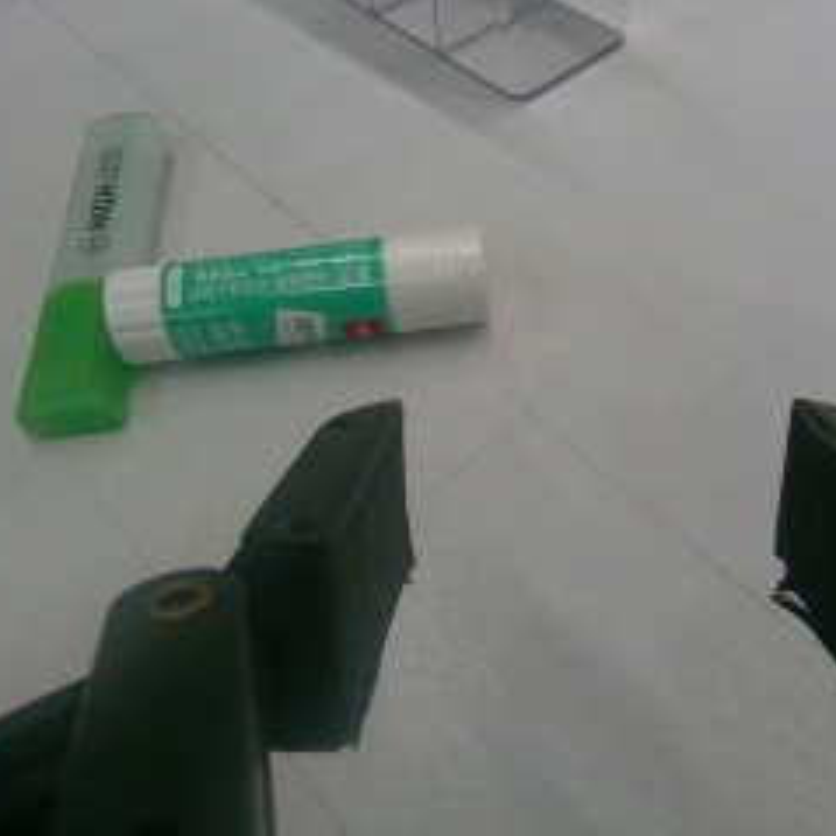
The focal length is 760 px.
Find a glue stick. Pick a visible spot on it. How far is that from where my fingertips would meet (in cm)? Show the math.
Where the fingertips would meet: pixel (586, 459), depth ≈ 11.2 cm
Glue stick: pixel (397, 285), depth ≈ 19.2 cm
Ahead = object depth - fingertip depth = 19.2 - 11.2 = 8.0 cm
Right of the fingertips ≈ -4.1 cm
Down from the fingertips ≈ -3.9 cm
Total distance = √(ahead² + right² + down²) = √(8.0² + (-4.1)² + (-3.9)²) = 9.8 cm
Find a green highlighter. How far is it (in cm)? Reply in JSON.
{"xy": [78, 376], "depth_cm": 18.8}
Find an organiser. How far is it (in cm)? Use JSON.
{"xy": [519, 40], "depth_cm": 28.7}
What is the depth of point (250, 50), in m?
0.291
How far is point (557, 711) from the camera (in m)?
0.156
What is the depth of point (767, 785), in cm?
14.7
